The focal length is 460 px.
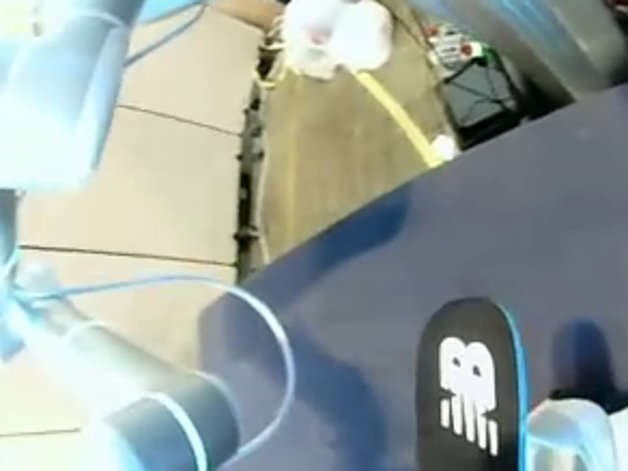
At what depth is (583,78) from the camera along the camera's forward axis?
0.74 m

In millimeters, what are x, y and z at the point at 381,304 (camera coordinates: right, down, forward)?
(87, 89, 578)

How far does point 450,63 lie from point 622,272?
93.2 centimetres

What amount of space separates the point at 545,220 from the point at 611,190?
7.7cm

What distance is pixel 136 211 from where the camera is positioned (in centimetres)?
222.6

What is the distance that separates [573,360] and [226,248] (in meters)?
2.28

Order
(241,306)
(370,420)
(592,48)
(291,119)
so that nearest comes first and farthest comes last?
(370,420)
(592,48)
(241,306)
(291,119)

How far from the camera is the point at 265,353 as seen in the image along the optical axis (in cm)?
79.5

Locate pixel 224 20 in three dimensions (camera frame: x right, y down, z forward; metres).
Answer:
(-0.664, -1.424, 2.738)

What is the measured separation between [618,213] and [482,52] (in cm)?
84.9

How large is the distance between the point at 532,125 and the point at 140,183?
2.15 meters

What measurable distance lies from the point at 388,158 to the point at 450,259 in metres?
1.32

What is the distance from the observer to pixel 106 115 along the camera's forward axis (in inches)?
13.05

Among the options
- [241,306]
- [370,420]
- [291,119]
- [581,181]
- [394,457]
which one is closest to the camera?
[581,181]

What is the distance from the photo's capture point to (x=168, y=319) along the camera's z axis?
7.222 ft

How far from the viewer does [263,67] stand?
2868 mm

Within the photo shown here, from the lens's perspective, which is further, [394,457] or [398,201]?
[398,201]

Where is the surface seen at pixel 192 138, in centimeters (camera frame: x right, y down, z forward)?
(-70.7, -56.9, 251.2)

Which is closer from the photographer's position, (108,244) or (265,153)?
(108,244)

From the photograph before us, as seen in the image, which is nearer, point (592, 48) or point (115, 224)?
point (592, 48)

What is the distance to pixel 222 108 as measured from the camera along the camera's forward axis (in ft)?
8.74

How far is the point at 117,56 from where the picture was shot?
0.33 metres

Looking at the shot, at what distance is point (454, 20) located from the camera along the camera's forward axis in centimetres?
74.0
